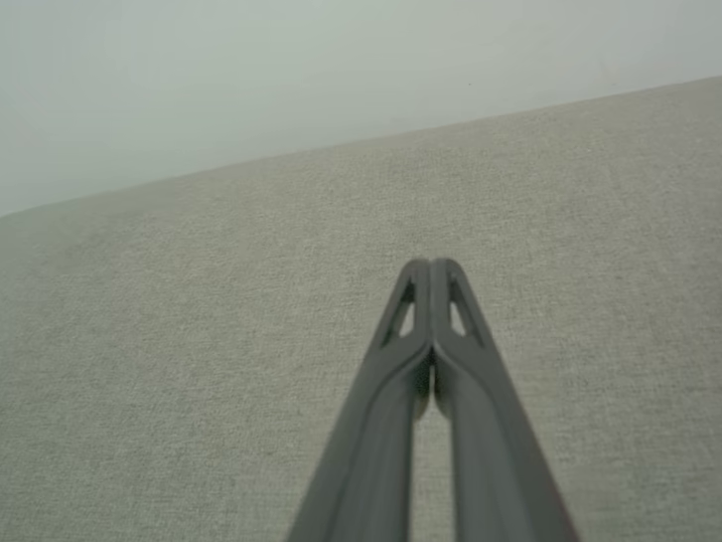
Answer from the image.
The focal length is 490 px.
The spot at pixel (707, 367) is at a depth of 20.0 centimeters.
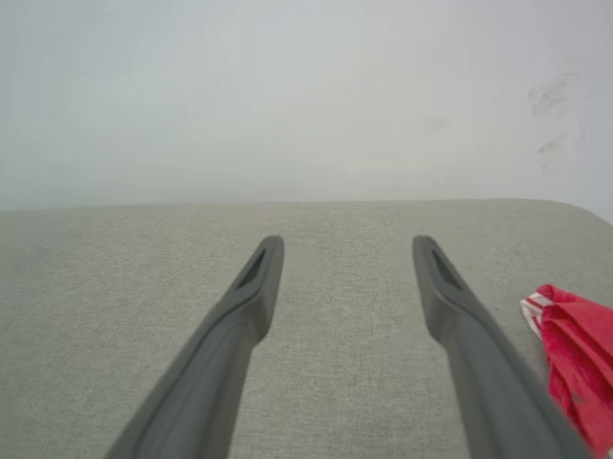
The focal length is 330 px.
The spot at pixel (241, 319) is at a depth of 7.9 centimeters.
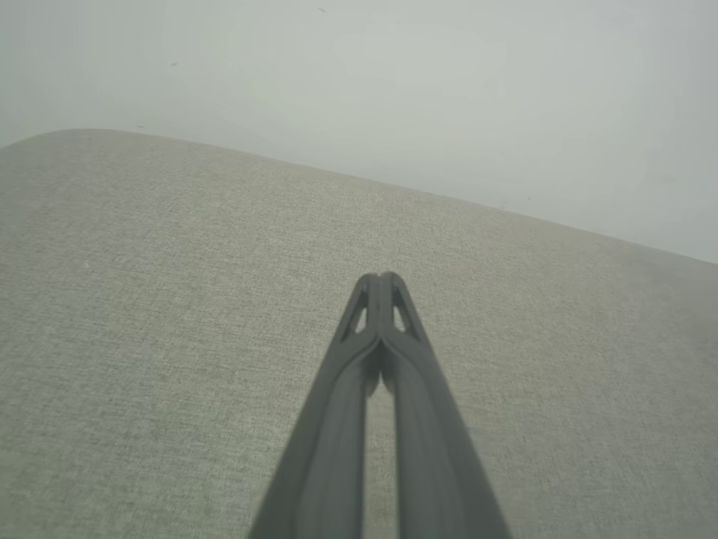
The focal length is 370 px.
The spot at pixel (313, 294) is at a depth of 27.1 centimeters.
